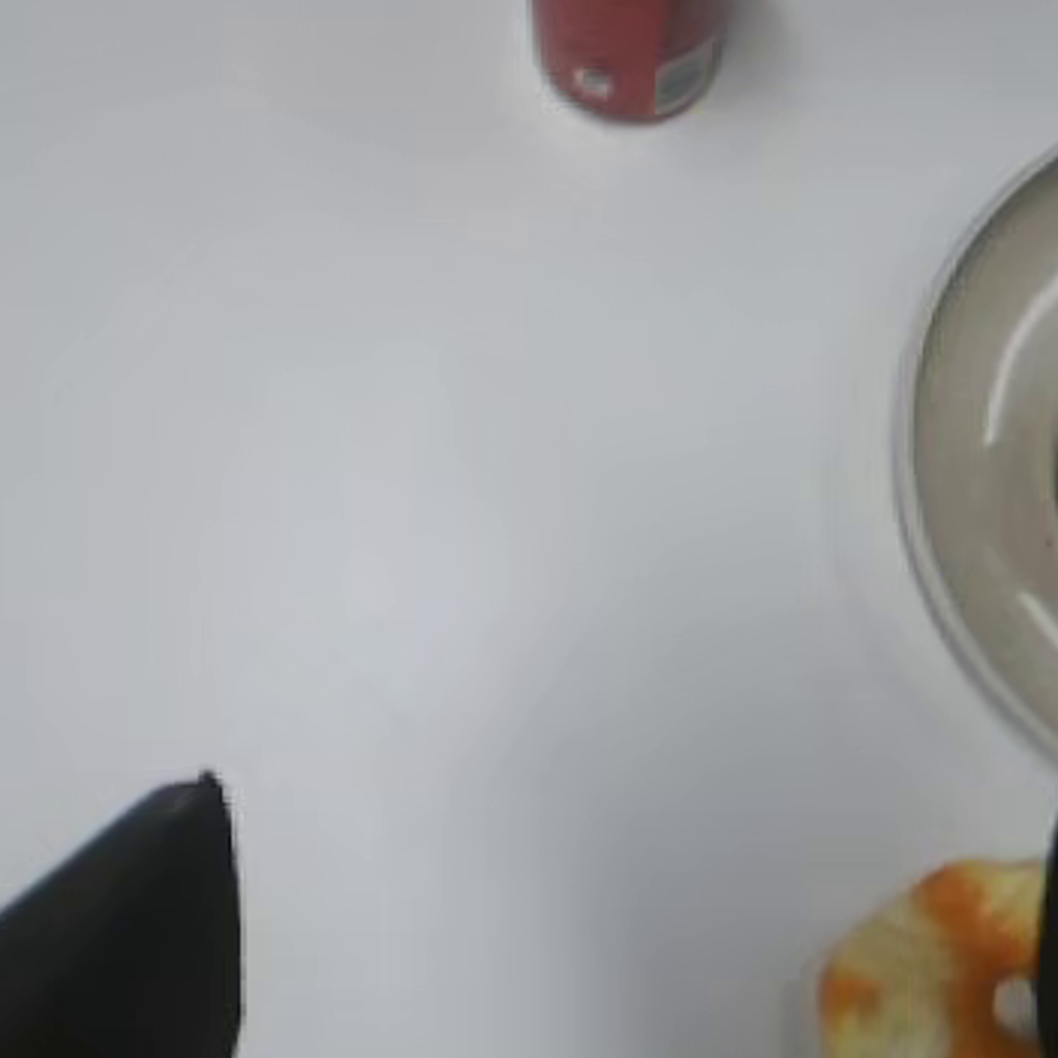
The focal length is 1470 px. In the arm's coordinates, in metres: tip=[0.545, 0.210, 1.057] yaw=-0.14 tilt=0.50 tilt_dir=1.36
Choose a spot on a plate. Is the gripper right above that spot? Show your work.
Plate: pixel (1014, 608)
Going straight down, the gripper lands at: (579, 749)
Error right in the image ≈ 0.119 m
Error up in the image ≈ 0.040 m
Image right, in the arm's axes = (cos(yaw), sin(yaw)) = (cos(-0.14), sin(-0.14)) = (0.990, -0.140)
Image up, in the arm's axes = (-sin(yaw), cos(yaw)) = (0.140, 0.990)
Move = error right × image right + error up × image up = 0.119 × (0.990, -0.140) + 0.040 × (0.140, 0.990) = (0.123, 0.023) m
Target = tip + move = (0.545, 0.210) + (0.123, 0.023) = (0.668, 0.233) m
Distance to move = √(0.123² + 0.023²) = 0.125 m
Lined up (within 0.02 m)? 0.125 ≥ 0.02, so no
